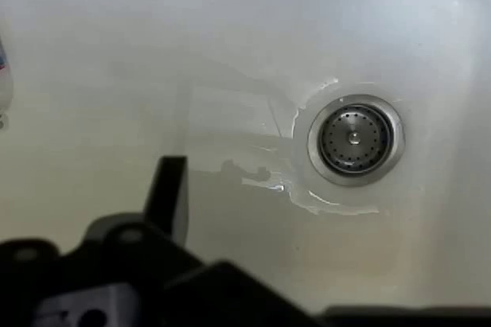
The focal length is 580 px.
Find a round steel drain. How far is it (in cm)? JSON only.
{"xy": [356, 138], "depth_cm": 67.3}
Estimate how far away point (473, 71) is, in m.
0.630
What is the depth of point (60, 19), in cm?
61.9
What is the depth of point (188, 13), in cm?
62.2
